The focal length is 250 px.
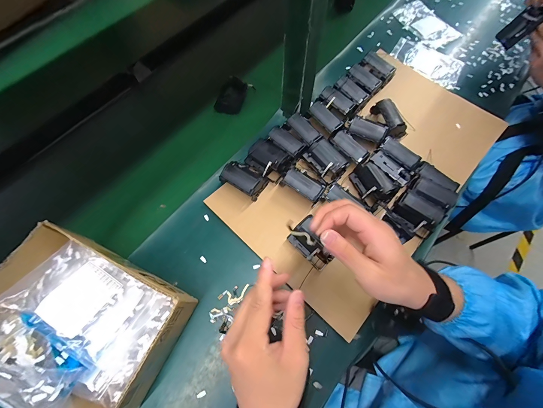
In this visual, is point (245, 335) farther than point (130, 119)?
No

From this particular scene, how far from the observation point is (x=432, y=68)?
0.558 m

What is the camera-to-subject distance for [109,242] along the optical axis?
398 millimetres

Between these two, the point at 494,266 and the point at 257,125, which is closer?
the point at 257,125

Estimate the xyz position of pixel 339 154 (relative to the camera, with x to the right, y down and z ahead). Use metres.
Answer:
(0.113, -0.083, 0.420)

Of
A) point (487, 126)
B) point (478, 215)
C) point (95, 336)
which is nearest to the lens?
point (95, 336)

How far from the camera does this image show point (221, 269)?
1.270ft

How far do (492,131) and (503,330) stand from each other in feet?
1.364

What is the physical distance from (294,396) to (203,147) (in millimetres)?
476

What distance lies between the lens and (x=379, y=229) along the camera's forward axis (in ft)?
0.881

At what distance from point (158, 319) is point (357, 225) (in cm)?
26.1

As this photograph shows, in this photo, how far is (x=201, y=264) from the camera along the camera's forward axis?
15.26 inches

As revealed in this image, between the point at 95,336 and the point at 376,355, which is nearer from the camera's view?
the point at 95,336

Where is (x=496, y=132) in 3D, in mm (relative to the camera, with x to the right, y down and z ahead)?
(459, -145, 514)

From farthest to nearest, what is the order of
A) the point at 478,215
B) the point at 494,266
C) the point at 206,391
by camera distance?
the point at 494,266 → the point at 478,215 → the point at 206,391

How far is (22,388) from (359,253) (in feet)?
1.152

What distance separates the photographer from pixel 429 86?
0.533 metres

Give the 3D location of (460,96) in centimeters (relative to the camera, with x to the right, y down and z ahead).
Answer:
(38.4, -21.9, 51.2)

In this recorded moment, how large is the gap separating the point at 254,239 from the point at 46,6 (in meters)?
0.835

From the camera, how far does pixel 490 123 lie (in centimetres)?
50.7

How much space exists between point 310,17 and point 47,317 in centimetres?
46.0

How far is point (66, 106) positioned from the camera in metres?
0.643

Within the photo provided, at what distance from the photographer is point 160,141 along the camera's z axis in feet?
2.511
